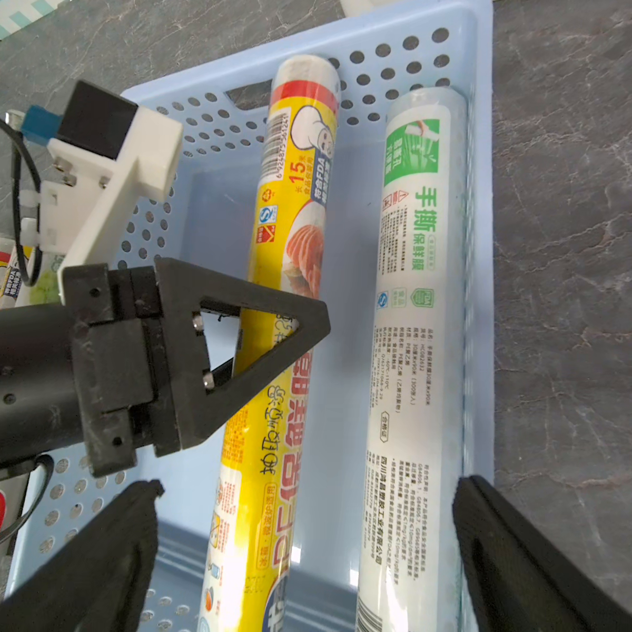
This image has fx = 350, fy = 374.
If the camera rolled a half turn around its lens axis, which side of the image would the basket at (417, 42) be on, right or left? left
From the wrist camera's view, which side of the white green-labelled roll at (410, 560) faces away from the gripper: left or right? right
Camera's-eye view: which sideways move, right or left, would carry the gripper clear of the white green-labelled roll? left
